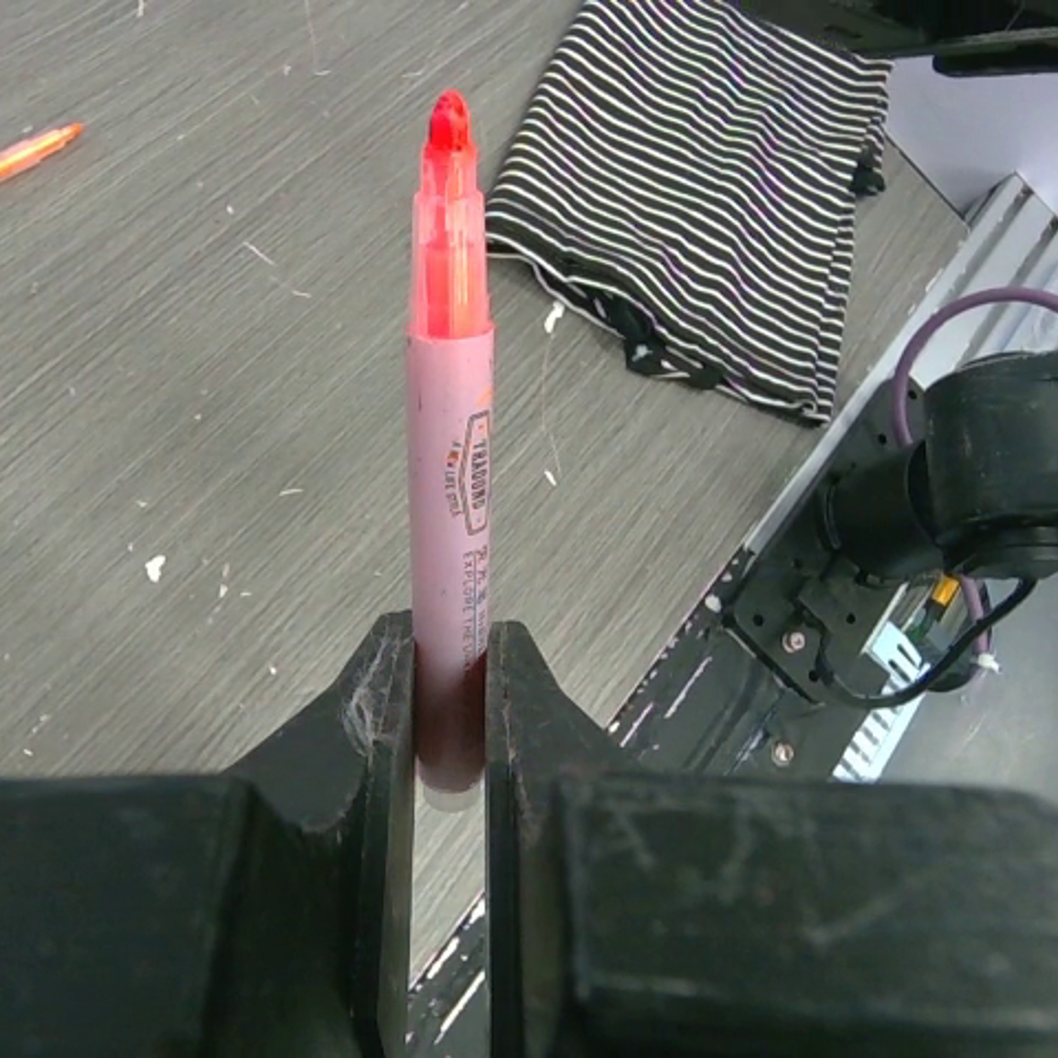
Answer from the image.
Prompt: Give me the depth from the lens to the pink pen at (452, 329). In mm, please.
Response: Measured from the camera, the pink pen at (452, 329) is 100mm away.

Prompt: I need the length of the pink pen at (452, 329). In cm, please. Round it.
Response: Based on the photo, the length of the pink pen at (452, 329) is estimated at 10cm.

